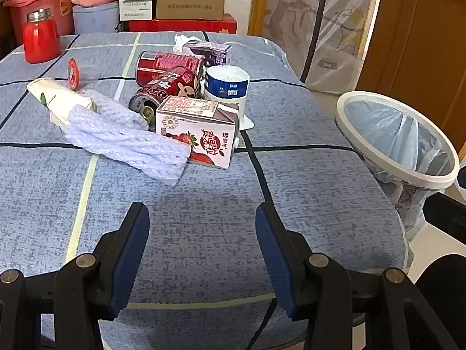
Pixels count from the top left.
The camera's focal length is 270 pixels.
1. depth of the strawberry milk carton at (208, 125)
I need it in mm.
230 mm
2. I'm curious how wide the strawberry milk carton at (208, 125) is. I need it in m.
0.072 m
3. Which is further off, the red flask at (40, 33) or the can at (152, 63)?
the red flask
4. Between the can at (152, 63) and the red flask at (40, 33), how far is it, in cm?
28.4 cm
